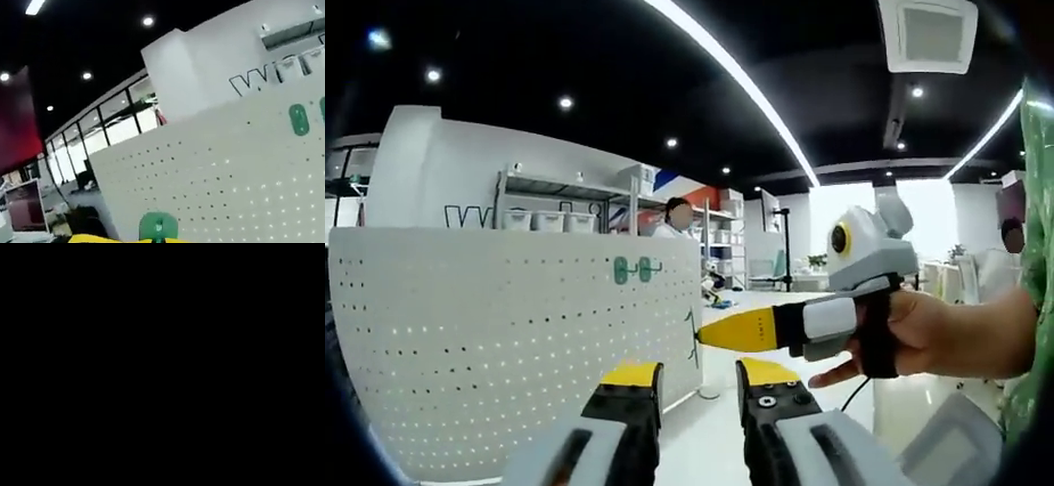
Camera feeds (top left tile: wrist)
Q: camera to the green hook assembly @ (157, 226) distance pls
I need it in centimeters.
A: 12cm
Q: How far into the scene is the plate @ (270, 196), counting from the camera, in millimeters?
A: 272mm
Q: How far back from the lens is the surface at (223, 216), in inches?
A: 13in
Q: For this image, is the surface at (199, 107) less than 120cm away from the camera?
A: no
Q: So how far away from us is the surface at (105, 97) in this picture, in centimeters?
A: 471cm
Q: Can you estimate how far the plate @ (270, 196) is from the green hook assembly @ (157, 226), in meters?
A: 0.24m
